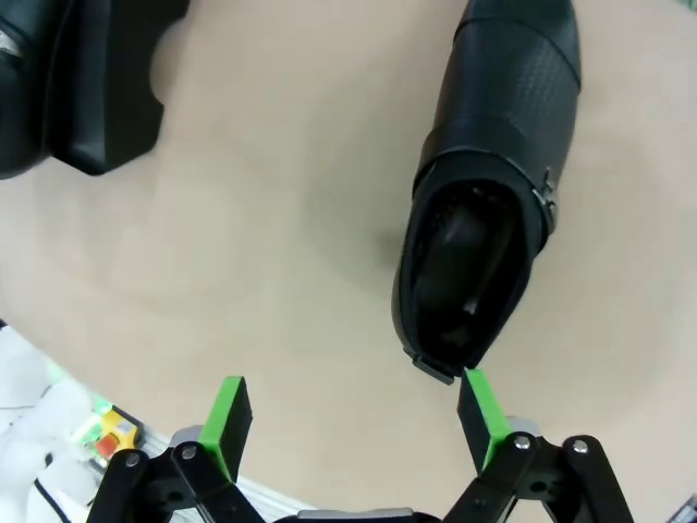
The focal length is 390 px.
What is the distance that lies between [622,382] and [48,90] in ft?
1.684

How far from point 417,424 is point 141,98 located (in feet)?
1.192

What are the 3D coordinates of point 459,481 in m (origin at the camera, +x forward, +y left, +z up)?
(0.345, -0.110, -0.211)

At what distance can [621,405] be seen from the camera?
27.7 centimetres

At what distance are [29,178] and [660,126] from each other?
64.9cm

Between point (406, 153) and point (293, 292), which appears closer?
point (406, 153)

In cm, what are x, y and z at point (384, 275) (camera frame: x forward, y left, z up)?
(29.6, -2.7, -0.5)

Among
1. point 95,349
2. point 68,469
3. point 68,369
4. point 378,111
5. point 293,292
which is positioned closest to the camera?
point 378,111

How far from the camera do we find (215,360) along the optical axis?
1.216 ft

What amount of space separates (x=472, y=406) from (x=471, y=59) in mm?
171

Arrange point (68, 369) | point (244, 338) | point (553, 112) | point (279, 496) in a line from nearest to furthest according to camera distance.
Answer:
point (553, 112) < point (244, 338) < point (68, 369) < point (279, 496)

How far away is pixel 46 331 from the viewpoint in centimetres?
45.9

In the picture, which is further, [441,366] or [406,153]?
[406,153]

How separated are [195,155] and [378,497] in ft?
1.265

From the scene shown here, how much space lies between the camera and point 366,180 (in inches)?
10.89

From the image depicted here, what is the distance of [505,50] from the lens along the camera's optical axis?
0.177 metres

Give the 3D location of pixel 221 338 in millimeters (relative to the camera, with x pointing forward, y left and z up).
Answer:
(359, 121, -66)

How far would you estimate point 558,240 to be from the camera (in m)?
0.253

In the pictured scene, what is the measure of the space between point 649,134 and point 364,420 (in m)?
0.336

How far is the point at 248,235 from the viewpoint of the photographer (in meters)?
0.316

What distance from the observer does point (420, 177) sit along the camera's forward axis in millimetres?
190

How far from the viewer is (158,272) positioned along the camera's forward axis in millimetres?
355
